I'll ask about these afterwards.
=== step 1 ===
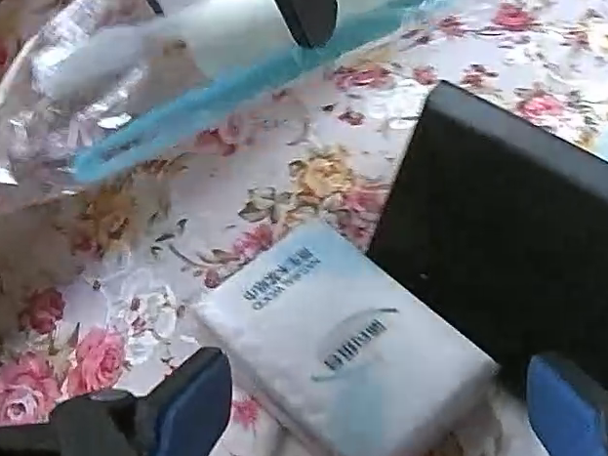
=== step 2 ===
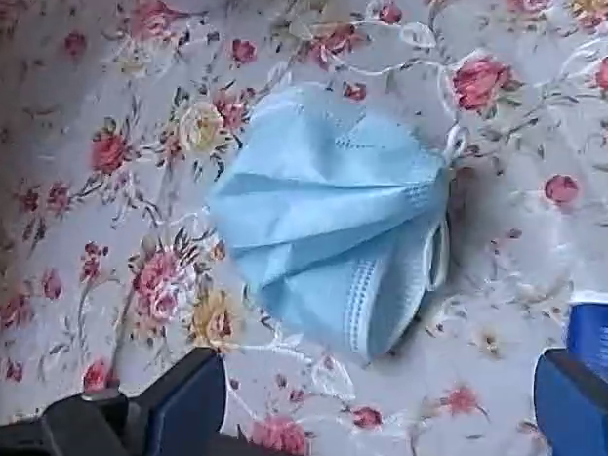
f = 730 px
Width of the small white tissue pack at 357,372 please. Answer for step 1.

2.0 inches

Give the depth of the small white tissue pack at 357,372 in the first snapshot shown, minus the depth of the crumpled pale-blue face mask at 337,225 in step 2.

-2.2 inches

